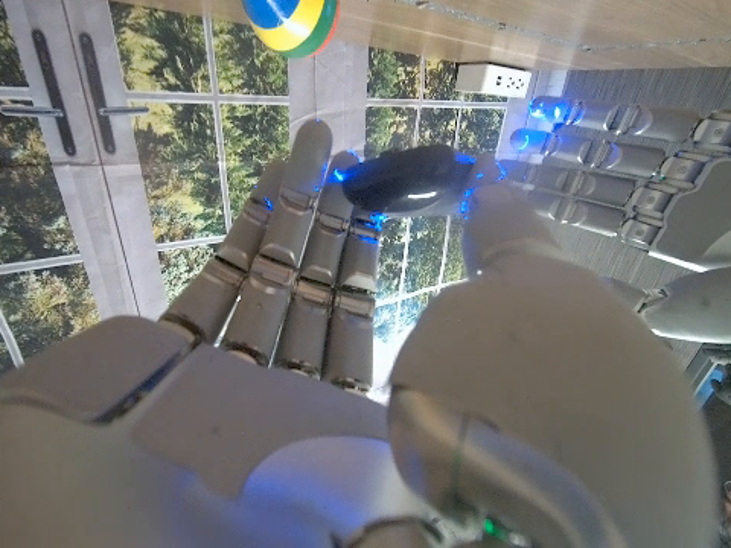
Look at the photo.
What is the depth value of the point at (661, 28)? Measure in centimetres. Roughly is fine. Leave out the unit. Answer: 36
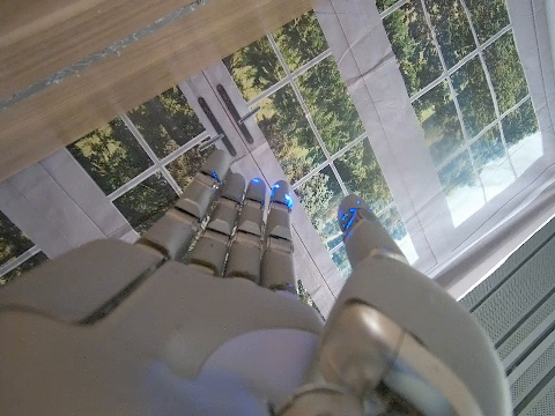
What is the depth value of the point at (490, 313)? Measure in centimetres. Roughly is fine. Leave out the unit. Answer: 149
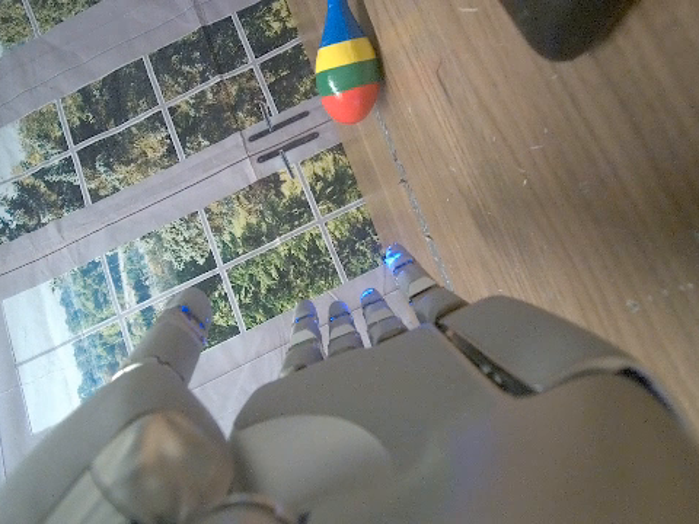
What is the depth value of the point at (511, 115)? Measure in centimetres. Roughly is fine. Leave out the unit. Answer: 16
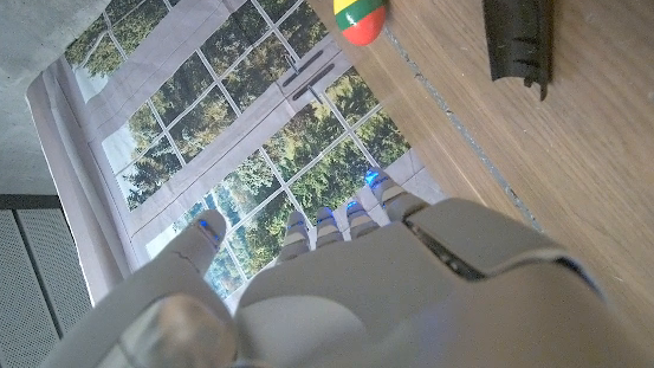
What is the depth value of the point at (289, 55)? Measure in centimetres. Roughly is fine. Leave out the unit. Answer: 68
